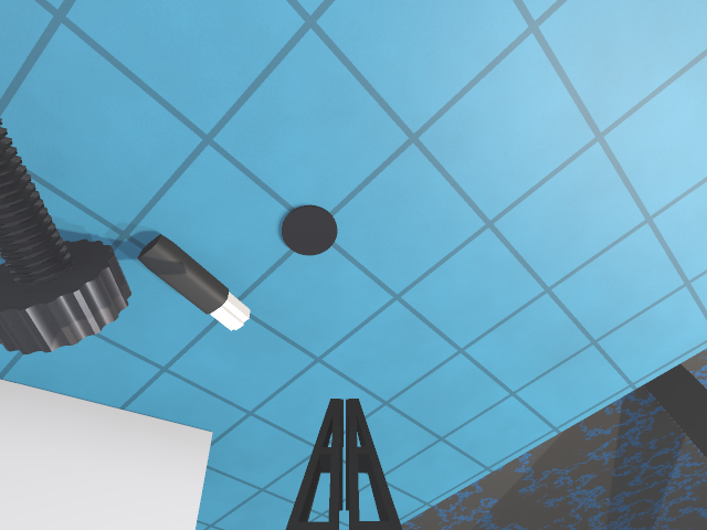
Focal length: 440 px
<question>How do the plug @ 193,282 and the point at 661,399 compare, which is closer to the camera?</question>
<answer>The plug @ 193,282 is nearer.</answer>
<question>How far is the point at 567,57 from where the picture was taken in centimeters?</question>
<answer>Roughly 16.7 cm from the viewpoint.</answer>
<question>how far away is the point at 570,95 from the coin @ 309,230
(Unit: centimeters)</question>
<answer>Straight line: 12.0 cm.</answer>
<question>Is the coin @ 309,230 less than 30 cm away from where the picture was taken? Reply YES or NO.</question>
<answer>YES</answer>
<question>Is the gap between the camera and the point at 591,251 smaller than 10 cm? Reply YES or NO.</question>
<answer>NO</answer>
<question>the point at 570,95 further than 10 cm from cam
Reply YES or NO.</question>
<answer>YES</answer>
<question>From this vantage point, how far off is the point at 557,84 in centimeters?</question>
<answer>About 17.2 cm.</answer>
